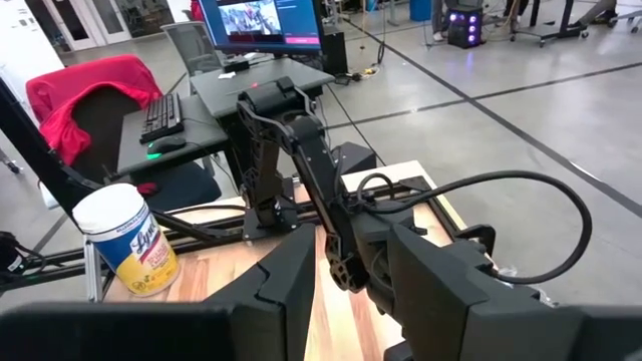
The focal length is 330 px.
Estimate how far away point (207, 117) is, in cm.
121.7
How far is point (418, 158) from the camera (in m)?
2.450
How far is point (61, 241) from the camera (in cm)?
223.7
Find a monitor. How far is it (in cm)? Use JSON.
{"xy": [253, 25], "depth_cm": 110.8}
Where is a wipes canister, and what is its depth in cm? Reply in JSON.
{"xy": [112, 216], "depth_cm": 55.7}
